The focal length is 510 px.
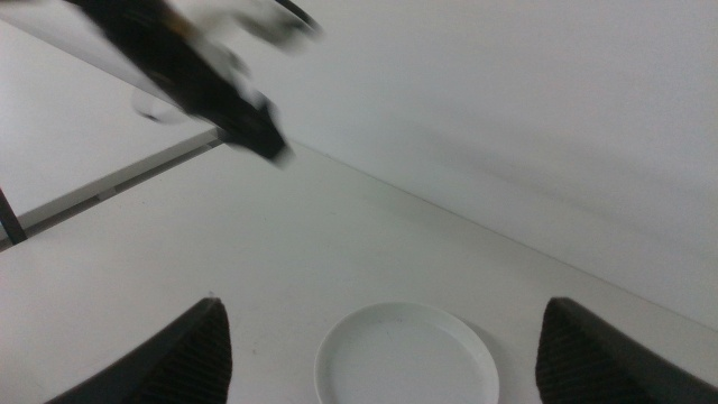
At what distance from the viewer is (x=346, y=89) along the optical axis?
0.800m

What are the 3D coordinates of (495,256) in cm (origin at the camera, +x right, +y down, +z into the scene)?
(20.0, 7.2, 70.6)

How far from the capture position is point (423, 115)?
2.384 ft

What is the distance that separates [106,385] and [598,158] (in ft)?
2.022

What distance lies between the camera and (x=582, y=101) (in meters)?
0.576

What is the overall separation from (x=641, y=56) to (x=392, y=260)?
37.2 centimetres

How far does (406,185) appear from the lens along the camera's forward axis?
813mm

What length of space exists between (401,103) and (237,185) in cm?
29.2

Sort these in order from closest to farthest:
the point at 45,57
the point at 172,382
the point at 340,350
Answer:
1. the point at 172,382
2. the point at 340,350
3. the point at 45,57

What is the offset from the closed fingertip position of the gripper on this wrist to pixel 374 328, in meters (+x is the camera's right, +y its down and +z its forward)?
(0.019, 0.112, 0.473)

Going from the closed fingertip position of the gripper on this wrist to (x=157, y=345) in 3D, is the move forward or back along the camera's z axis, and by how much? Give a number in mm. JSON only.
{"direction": "back", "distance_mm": 27}

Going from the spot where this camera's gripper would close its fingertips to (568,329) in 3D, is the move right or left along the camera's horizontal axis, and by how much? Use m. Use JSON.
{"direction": "right", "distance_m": 0.037}

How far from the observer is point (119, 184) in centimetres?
84.6

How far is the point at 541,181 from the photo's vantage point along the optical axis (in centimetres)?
65.7

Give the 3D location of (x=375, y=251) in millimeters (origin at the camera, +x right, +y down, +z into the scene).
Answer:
(33, 66, 702)

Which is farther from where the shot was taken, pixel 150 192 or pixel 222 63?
pixel 150 192

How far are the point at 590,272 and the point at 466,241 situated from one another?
16.5 centimetres

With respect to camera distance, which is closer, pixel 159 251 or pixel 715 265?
pixel 715 265

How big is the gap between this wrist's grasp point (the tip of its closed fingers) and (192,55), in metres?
0.334

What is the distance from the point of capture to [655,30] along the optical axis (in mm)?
499

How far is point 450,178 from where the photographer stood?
2.463 feet

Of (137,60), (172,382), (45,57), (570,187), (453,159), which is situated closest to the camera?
(172,382)

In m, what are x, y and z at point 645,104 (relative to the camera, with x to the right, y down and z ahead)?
(0.310, -0.105, 0.536)

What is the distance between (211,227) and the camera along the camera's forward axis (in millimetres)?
727

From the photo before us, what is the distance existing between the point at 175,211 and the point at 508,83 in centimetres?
49.8

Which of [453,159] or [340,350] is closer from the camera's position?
[340,350]
